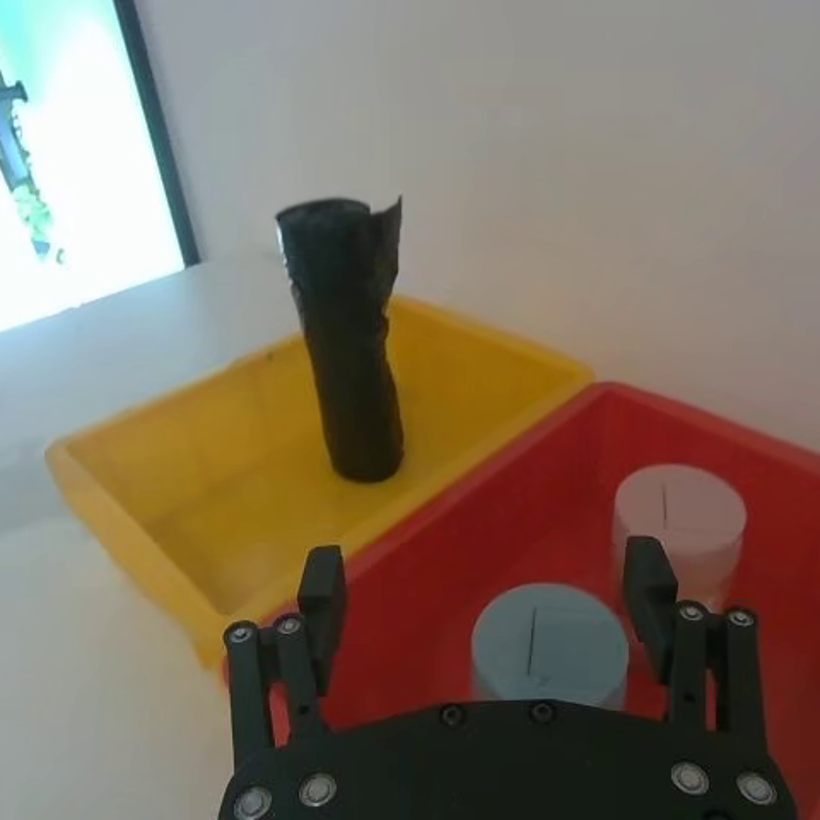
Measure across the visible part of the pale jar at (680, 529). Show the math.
Physical span ≈ 4.7 cm
Endpoints: (615, 512), (740, 545)
Apparent span = √((740 − 615)² + (545 − 512)²) = 129 px
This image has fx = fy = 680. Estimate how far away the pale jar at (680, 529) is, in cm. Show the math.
Depth = focal length × physical span ÷ apparent span = 680 × 4.7 ÷ 129 = 24.8 cm
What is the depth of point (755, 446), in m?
0.31
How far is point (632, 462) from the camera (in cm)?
36.3
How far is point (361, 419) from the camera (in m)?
0.38
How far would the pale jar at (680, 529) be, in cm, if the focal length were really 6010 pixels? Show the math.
Depth = focal length × physical span ÷ apparent span = 6010 × 4.7 ÷ 129 = 219.0 cm
